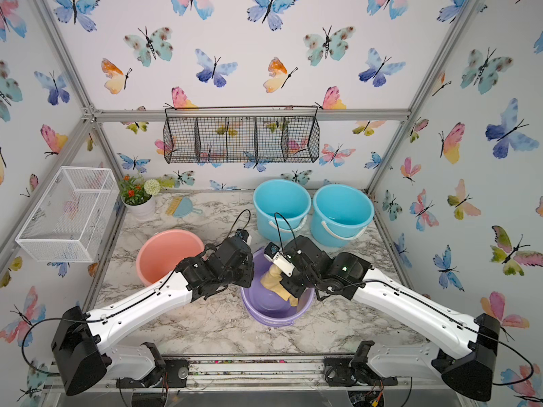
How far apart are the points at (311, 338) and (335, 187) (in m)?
0.551
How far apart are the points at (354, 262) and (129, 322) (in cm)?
43.7
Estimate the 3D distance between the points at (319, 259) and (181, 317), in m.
0.543
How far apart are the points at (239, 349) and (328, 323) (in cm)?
31.0
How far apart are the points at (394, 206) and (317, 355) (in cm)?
70.4
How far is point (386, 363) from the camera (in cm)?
58.9
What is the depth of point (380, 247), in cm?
103.8
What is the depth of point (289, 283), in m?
0.654
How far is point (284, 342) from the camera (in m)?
0.814
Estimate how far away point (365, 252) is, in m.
1.020
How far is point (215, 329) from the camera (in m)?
0.839
